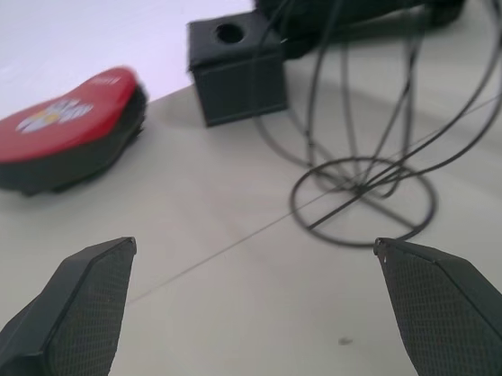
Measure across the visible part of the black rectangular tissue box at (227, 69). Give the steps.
Actual size ~ 11.2 cm
Edge pixels: (194, 75), (281, 60)
Apparent size = sqrt((281 - 194)**2 + (75 - 60)**2) = 88 px
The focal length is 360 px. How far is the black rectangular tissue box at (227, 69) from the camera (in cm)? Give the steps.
Distance = focal length * actual size / apparent size = 360 * 11.2 / 88 = 45.8 cm
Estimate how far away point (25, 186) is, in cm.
41.9
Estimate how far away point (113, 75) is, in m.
0.511
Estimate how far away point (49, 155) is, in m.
0.397
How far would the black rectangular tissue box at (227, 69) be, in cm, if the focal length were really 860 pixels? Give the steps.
Distance = focal length * actual size / apparent size = 860 * 11.2 / 88 = 109.5 cm
